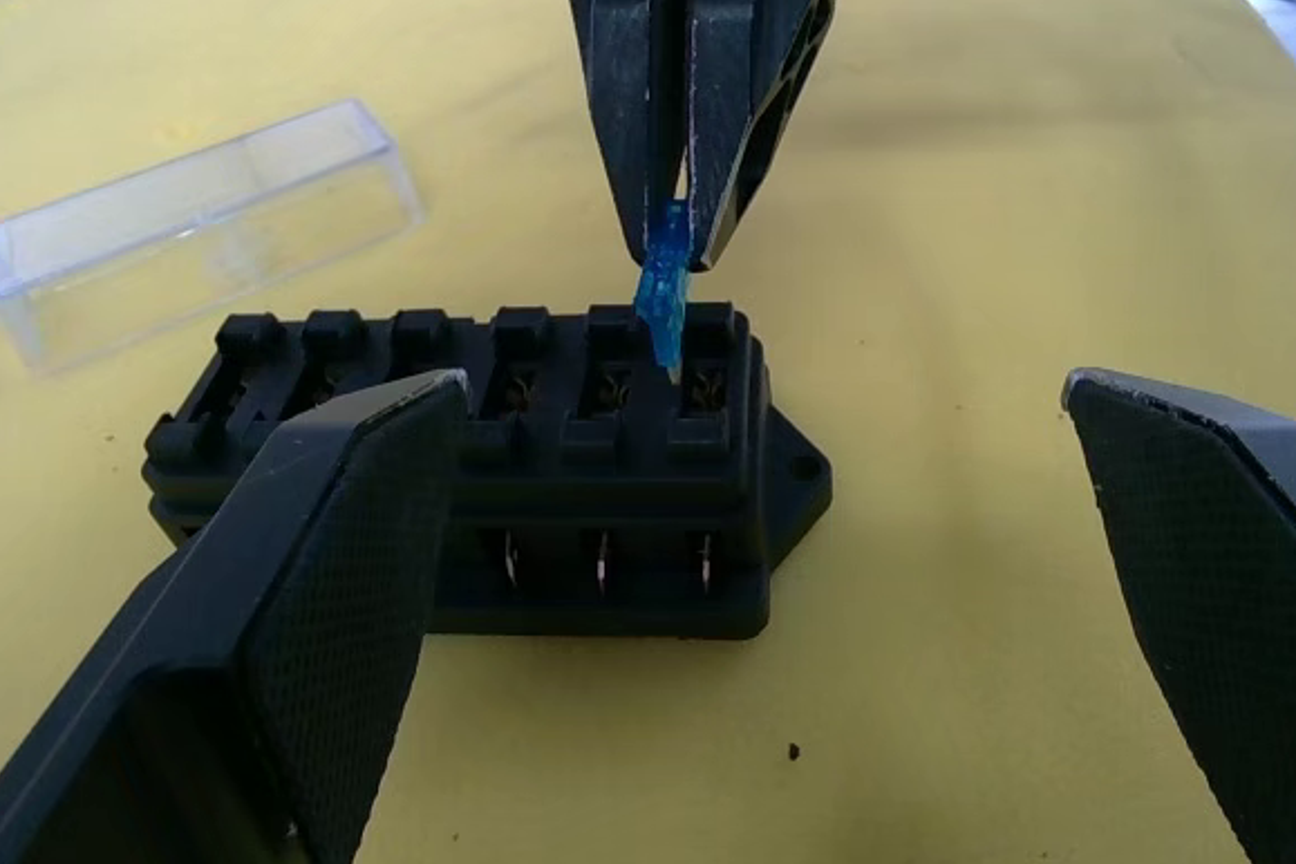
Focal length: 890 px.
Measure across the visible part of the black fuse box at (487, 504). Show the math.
True size ≈ 4.7 cm
Endpoints: (487, 325), (487, 632)
Apparent size = 632 - 325 = 307 px
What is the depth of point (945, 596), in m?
0.130
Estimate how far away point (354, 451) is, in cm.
7.4
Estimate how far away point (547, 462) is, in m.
0.121
